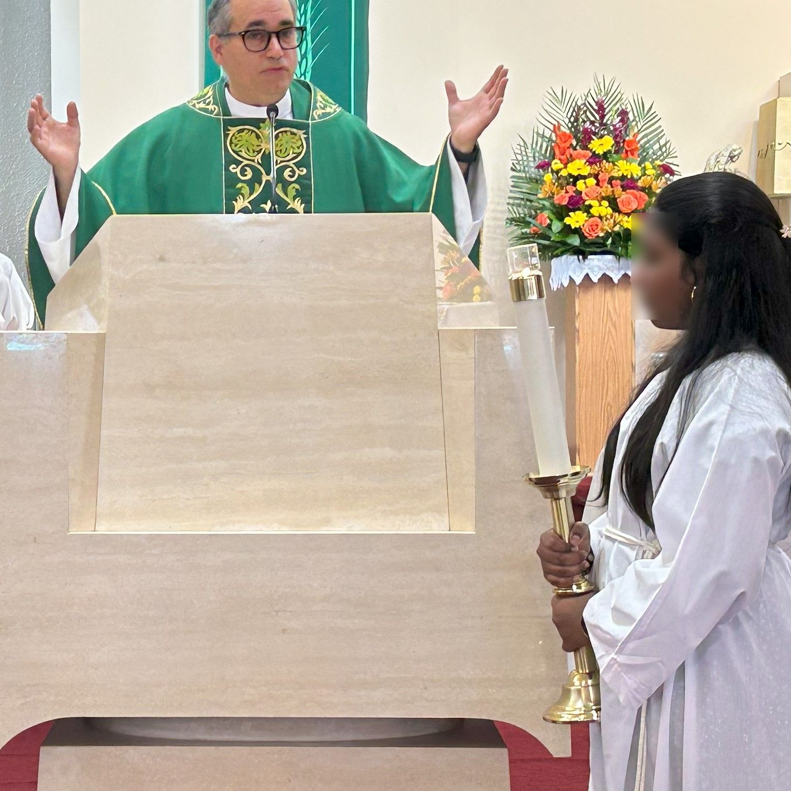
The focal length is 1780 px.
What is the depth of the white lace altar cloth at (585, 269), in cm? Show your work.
Edge pixels: (548, 273), (632, 264)
Actual size ≈ 34.3 cm
Size in the image = √((632 − 548)² + (273 − 264)²) = 84 px
Depth = focal length × actual size ÷ size in the image = 1780 × 34.3 ÷ 84 = 726.8 cm
